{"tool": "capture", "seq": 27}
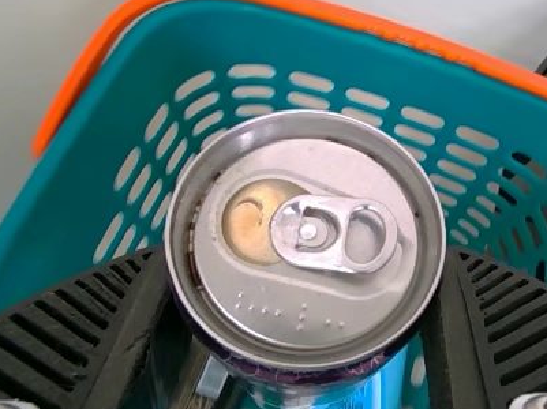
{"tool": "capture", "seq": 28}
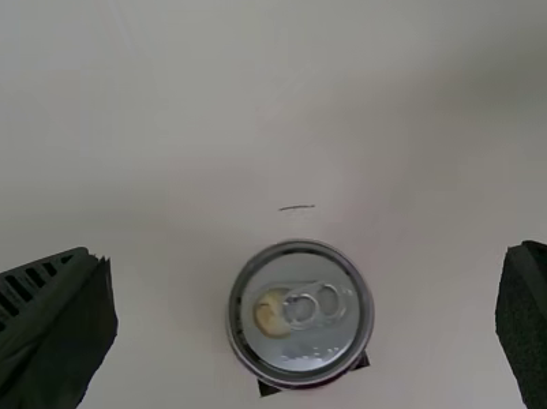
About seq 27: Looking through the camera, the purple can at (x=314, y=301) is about 10.4 centimeters away.
